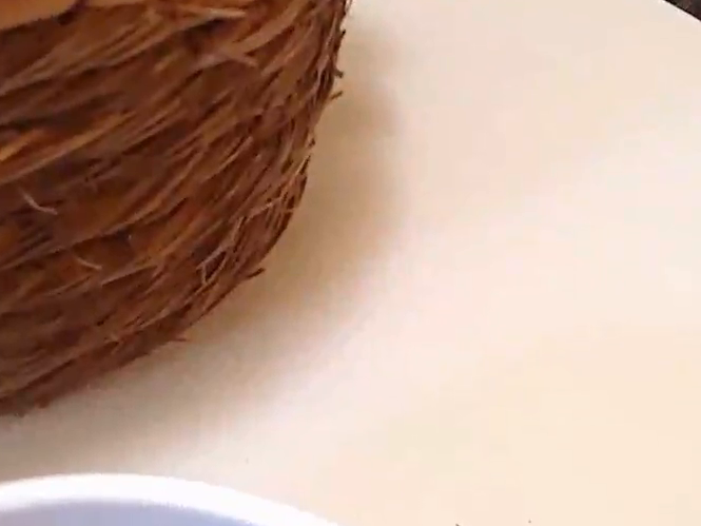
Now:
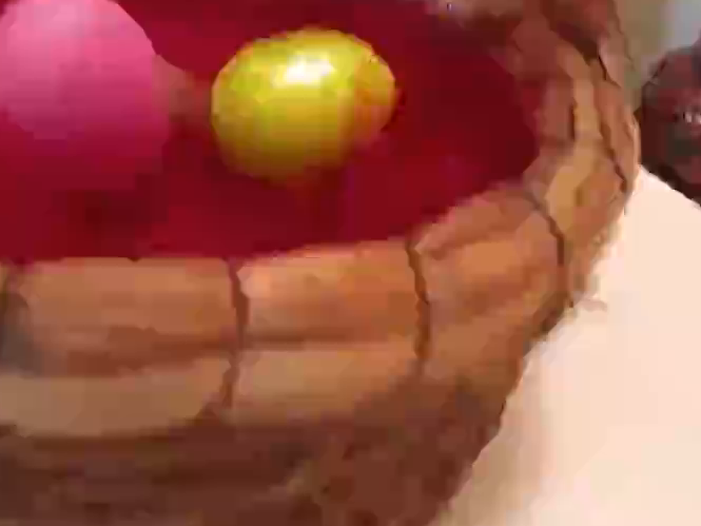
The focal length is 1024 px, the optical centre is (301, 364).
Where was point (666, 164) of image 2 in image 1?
hidden
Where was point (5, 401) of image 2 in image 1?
out of view
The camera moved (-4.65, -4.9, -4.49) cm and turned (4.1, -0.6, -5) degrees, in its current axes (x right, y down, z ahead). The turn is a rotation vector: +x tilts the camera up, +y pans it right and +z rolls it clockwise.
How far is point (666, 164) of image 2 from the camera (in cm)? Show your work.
In image 1: hidden, so can't triangulate
Depth ~ 126.4 cm
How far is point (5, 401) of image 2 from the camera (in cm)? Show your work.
In image 1: out of view, so can't triangulate
Depth ~ 17.8 cm
